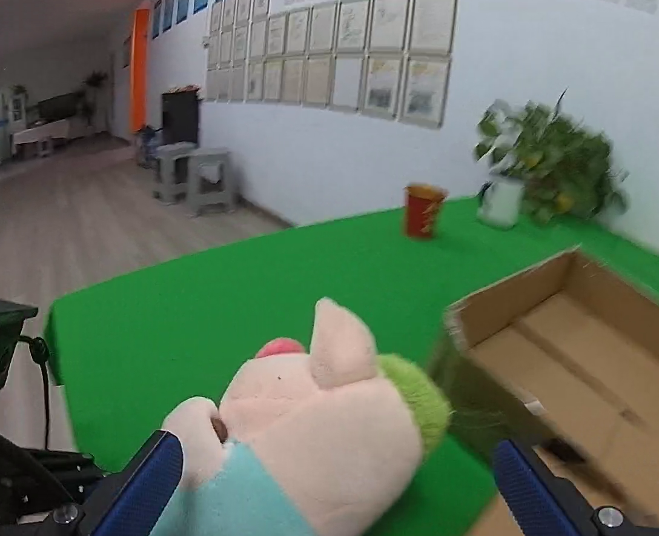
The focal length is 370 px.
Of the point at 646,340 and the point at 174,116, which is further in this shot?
the point at 174,116

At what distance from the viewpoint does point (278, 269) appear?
0.532m

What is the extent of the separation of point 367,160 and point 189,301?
1573 mm

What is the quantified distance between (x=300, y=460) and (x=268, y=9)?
2610mm

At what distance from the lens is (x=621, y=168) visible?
943 millimetres

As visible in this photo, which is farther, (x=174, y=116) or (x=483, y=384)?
(x=174, y=116)

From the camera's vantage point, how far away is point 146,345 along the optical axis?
1.198 feet

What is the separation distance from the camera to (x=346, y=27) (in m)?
1.678

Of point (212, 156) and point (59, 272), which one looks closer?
point (59, 272)

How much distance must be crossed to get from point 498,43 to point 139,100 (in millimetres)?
4413

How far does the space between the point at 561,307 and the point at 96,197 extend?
3542 mm

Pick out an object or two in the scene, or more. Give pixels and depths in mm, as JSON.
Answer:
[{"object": "open cardboard box", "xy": [510, 293], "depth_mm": 379}, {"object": "pig", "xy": [286, 451], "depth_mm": 145}]

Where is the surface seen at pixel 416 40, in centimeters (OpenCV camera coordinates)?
(39.0, -107.7, 147.2)

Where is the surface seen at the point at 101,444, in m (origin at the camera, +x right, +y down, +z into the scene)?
(-0.196, 0.141, 0.246)

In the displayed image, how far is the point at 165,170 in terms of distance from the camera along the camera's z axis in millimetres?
2644

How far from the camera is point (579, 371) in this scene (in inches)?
13.43

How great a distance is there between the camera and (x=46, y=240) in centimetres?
212.2

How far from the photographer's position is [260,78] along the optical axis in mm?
2244
